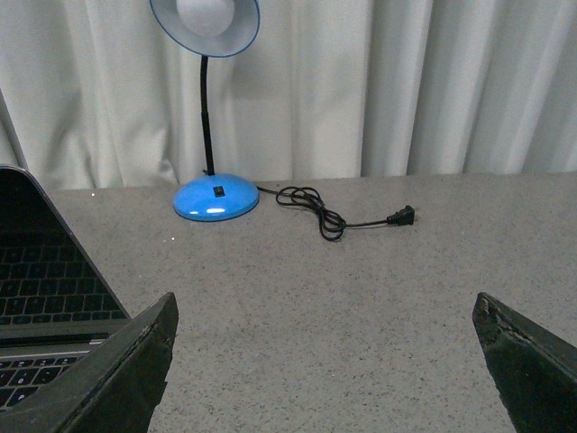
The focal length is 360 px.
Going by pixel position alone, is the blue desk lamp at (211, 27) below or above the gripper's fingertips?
The blue desk lamp at (211, 27) appears above the gripper's fingertips in the picture.
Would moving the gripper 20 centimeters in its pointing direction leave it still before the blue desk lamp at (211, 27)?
Yes.
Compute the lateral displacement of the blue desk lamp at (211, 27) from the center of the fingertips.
9.0 centimeters to the left, more or less.
